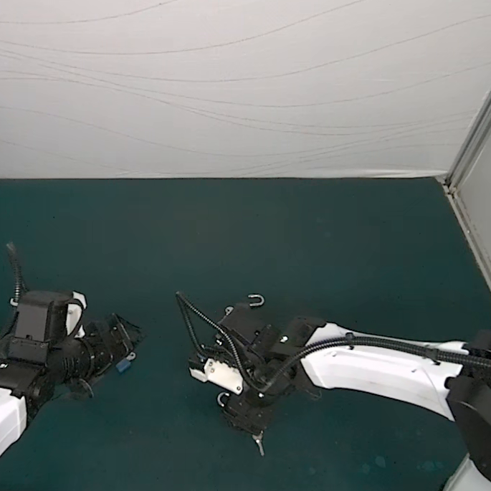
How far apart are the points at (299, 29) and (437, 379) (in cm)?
69.9
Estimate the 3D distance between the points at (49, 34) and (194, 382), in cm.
68.1
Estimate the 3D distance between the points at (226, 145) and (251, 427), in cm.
63.9
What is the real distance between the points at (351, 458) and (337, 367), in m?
0.35
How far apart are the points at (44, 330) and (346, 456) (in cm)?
53.0
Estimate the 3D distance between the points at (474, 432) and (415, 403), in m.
0.08
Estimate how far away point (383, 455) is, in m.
0.84
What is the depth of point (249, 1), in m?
0.95
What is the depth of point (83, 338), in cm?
76.6
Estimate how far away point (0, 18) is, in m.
0.96
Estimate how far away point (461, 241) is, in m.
1.15
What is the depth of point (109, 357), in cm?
73.3
